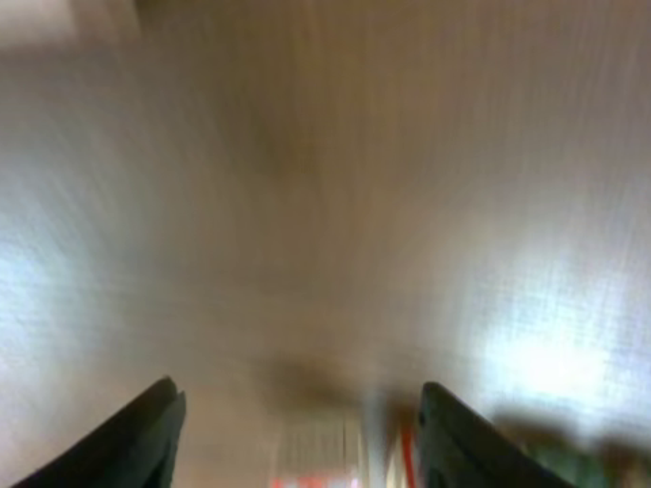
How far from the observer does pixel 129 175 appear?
12.7 cm

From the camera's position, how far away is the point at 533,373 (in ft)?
0.512

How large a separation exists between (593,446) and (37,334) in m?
0.213

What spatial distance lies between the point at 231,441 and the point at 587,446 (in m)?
0.138

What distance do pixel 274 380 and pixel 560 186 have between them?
113 millimetres

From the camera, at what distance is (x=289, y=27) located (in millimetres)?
108

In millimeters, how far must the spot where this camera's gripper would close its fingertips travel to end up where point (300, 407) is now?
79

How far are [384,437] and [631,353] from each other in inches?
3.55

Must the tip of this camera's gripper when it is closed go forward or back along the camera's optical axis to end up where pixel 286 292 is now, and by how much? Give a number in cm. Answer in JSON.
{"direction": "forward", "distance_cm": 4.9}

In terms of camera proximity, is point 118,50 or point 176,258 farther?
point 176,258

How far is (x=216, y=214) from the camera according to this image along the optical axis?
132 millimetres

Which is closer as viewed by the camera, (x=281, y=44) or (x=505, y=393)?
(x=281, y=44)

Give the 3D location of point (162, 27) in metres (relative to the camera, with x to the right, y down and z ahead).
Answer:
(-0.042, -0.055, 0.108)

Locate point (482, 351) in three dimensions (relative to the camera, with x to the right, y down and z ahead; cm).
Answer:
(5.3, 3.7, 15.3)

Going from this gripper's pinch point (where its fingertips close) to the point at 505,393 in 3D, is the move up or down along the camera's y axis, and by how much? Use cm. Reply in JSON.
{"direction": "down", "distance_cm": 1.9}

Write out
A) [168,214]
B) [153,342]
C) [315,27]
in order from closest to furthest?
1. [315,27]
2. [168,214]
3. [153,342]

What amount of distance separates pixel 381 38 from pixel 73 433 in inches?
7.62

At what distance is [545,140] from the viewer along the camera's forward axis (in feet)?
0.392

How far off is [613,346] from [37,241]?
0.193 metres

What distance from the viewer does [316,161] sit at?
0.405 ft

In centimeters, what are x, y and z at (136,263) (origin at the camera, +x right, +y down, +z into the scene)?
(-6.2, 0.6, 14.1)

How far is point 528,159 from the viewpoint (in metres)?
0.122

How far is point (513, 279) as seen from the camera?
139 millimetres

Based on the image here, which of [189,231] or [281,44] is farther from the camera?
[189,231]

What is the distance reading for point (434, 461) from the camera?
8.4 cm

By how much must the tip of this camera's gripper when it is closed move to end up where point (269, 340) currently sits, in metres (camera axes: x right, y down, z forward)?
(-0.013, -0.001, 0.059)

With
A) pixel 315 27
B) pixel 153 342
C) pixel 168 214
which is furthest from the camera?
pixel 153 342
